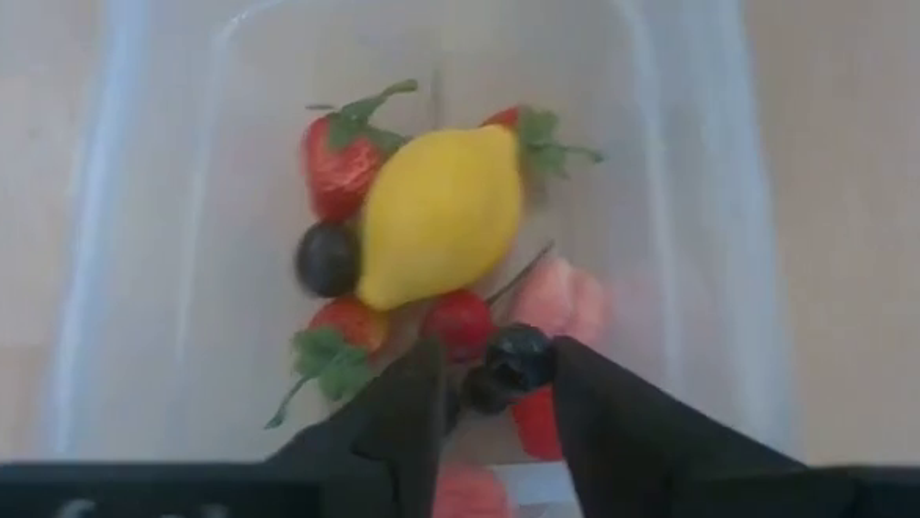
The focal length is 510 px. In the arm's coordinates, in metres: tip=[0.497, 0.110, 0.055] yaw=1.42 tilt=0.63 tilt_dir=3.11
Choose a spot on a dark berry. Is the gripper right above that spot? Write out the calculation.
Dark berry: at (514, 360)
Going straight down, the gripper lands at: (504, 369)
Gap right in the image ≈ 0.002 m
Gap up in the image ≈ 0.002 m
Image right, in the arm's axes = (cos(yaw), sin(yaw)) = (cos(1.42), sin(1.42)) = (0.150, 0.989)
Image up, in the arm's axes = (-sin(yaw), cos(yaw)) = (-0.989, 0.150)
Move = gap right × image right + gap up × image up = 0.002 × (0.150, 0.989) + 0.002 × (-0.989, 0.150) = (-0.002, 0.002) m
New position = tip + move = (0.497, 0.110) + (-0.002, 0.002) = (0.495, 0.112) m
Length of the move = √((-0.002)² + 0.002²) = 0.003 m
Lined up (within 0.02 m)? 0.003 < 0.02, so yes
